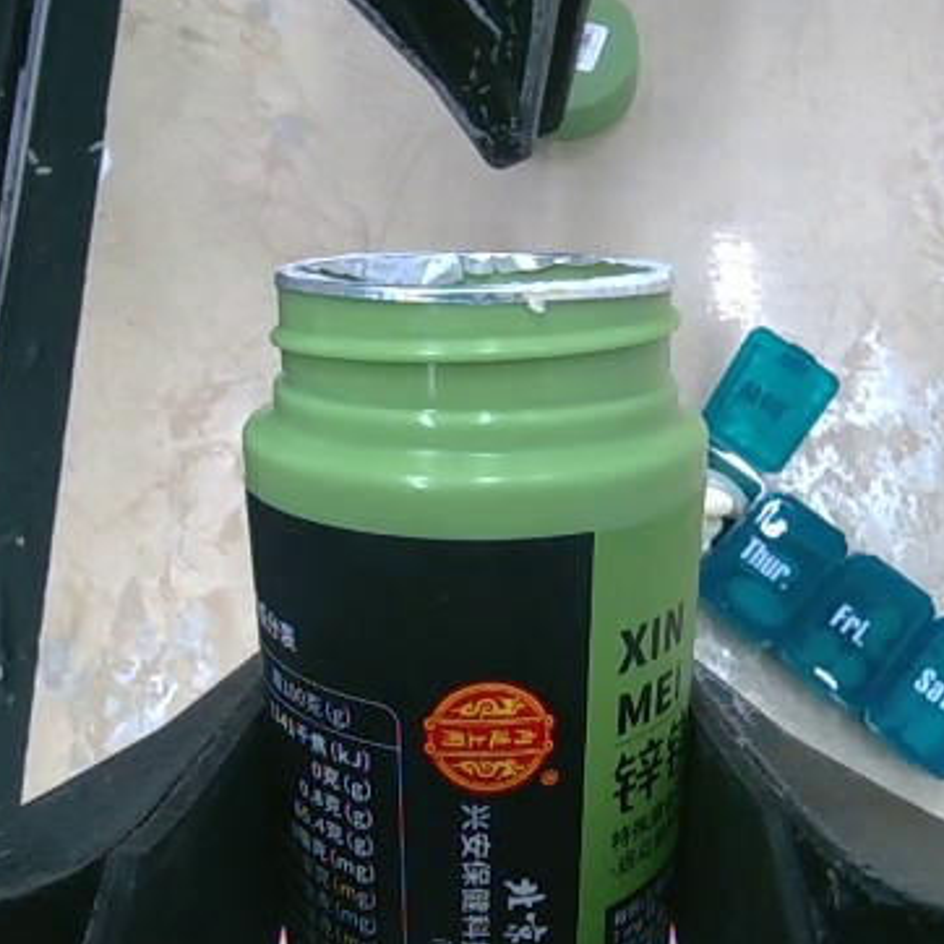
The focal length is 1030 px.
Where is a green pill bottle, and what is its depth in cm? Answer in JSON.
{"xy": [478, 455], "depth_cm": 9.0}
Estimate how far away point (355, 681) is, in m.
0.097
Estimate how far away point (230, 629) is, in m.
0.328
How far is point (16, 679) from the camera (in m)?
0.338
